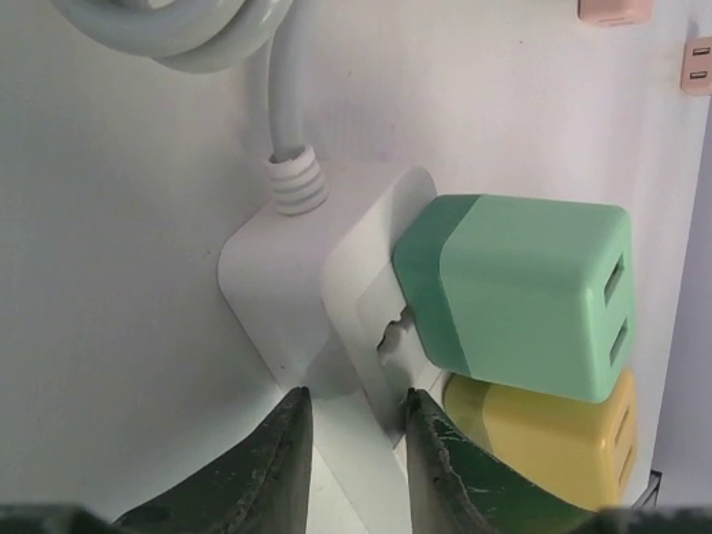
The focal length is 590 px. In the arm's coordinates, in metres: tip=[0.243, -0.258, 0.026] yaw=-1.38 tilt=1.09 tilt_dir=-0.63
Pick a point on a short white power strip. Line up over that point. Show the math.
Short white power strip: at (311, 290)
Going straight down, the gripper lands at: (301, 386)
Gap right in the image: about -0.026 m
Gap up in the image: about 0.033 m
Image right, in the arm's axes = (cos(yaw), sin(yaw)) = (cos(-1.38), sin(-1.38)) = (0.190, -0.982)
Image up, in the arm's axes = (-sin(yaw), cos(yaw)) = (0.982, 0.190)
Move = gap right * image right + gap up * image up = -0.026 * (0.190, -0.982) + 0.033 * (0.982, 0.190) = (0.027, 0.032) m
Goal = tip + move = (0.243, -0.258) + (0.027, 0.032) = (0.270, -0.226) m
Length of the move = sqrt(0.027^2 + 0.032^2) = 0.042 m
Already lined up (within 0.02 m)? 0.042 >= 0.02, so no
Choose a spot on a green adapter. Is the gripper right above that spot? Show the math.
Green adapter: at (512, 266)
Going straight down, the gripper lands at: (301, 386)
Gap right in the image: about -0.006 m (measured in the arm's xy plane; from this camera angle, the point appears right of the landing spot)
Gap up in the image: about 0.037 m
Image right, in the arm's axes = (cos(yaw), sin(yaw)) = (cos(-1.38), sin(-1.38)) = (0.190, -0.982)
Image up, in the arm's axes = (-sin(yaw), cos(yaw)) = (0.982, 0.190)
Move = gap right * image right + gap up * image up = -0.006 * (0.190, -0.982) + 0.037 * (0.982, 0.190) = (0.035, 0.013) m
Goal = tip + move = (0.243, -0.258) + (0.035, 0.013) = (0.278, -0.245) m
Length of the move = sqrt(0.035^2 + 0.013^2) = 0.037 m
Lined up (within 0.02 m)? 0.037 >= 0.02, so no
